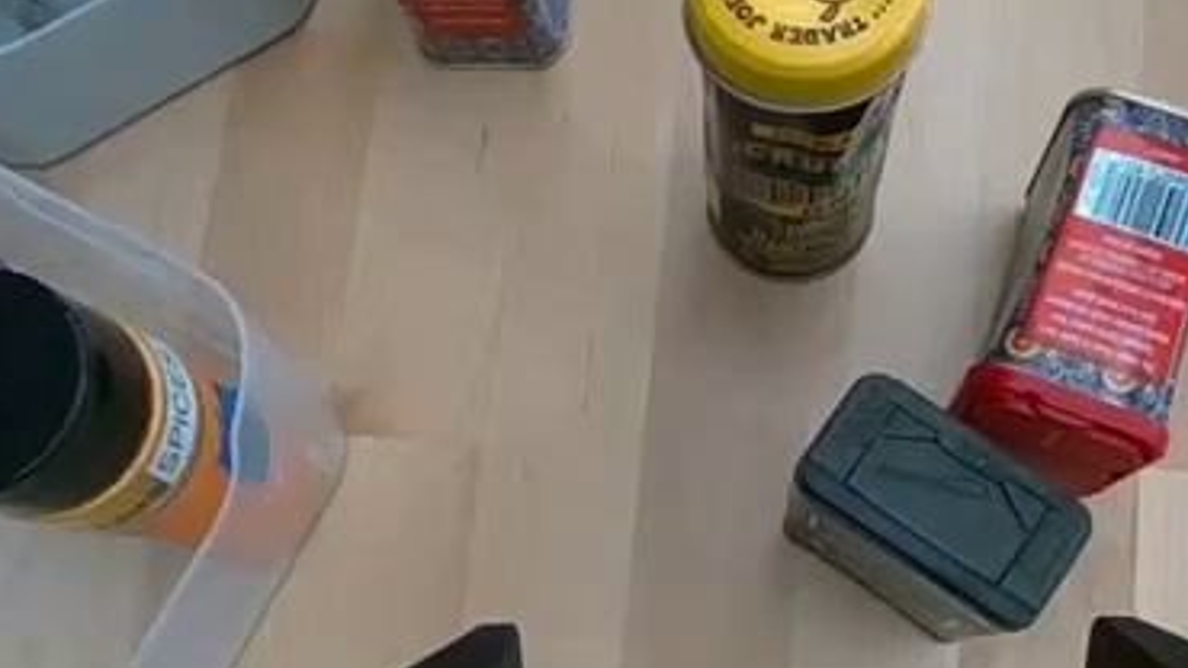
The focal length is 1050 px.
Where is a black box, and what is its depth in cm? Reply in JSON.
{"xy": [939, 509], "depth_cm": 21.6}
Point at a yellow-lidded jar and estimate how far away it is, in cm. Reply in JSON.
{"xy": [801, 85], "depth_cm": 20.7}
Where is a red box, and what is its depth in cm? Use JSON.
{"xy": [1102, 287], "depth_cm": 23.5}
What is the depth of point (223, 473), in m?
0.246
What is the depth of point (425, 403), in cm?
30.9
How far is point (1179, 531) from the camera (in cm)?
29.1
